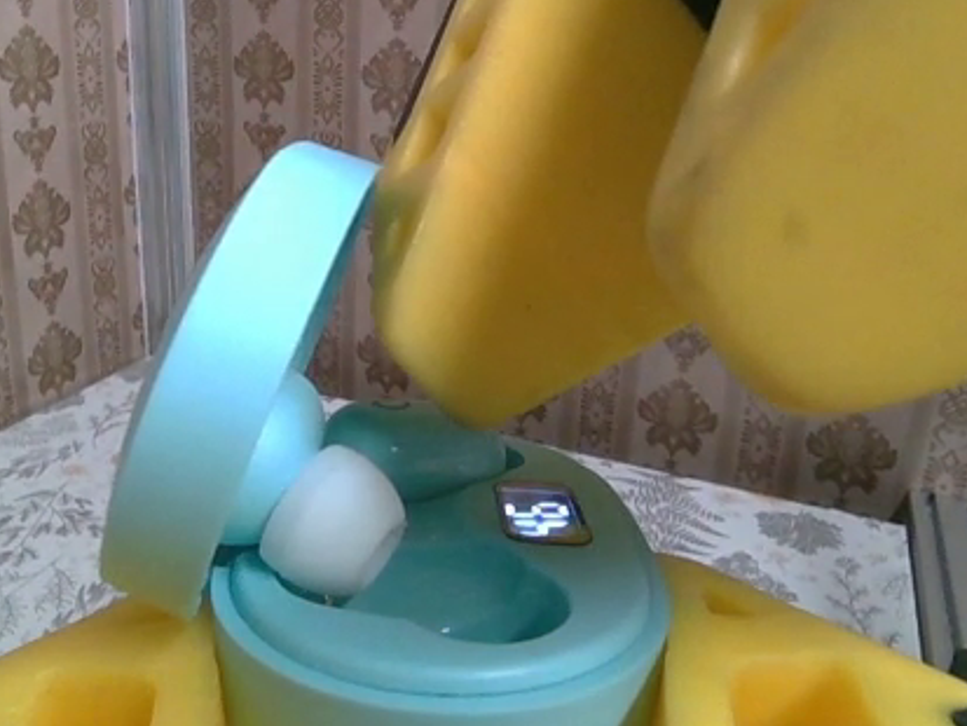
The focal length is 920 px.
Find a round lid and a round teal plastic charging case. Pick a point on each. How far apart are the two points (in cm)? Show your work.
Round lid: at (228, 415), depth: about 7.5 cm
Round teal plastic charging case: at (467, 701), depth: about 7.2 cm
Difference across the image: about 3.0 cm
Depth difference = 7.5 - 7.2 = 0.3 cm
Distance = sqrt(difference across the image^2 + depth difference^2) = sqrt(3.0^2 + 0.3^2) = 3.0 cm
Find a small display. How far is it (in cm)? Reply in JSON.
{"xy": [539, 514], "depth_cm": 9.8}
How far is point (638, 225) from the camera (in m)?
0.10
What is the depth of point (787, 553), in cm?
64.1
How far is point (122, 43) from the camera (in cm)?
89.0
